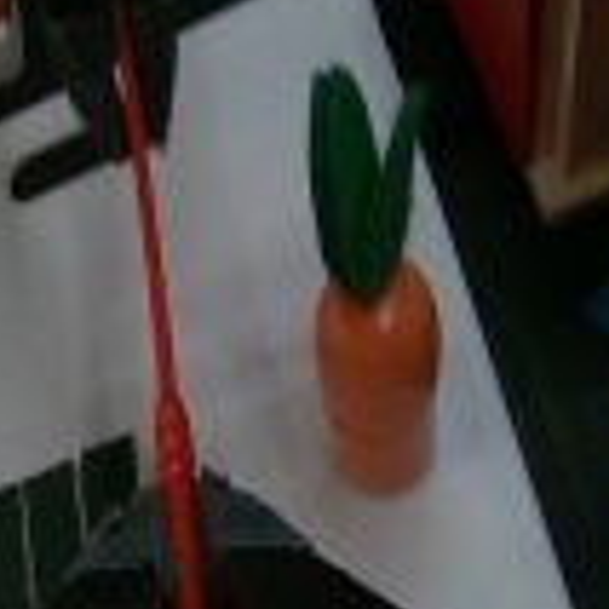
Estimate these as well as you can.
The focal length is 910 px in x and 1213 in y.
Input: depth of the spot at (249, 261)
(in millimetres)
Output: 380 mm
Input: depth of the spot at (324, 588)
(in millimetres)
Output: 102 mm
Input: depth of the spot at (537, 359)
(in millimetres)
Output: 345 mm
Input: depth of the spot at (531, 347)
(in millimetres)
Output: 347 mm
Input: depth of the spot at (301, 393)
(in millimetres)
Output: 353 mm
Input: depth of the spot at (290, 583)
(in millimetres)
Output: 103 mm
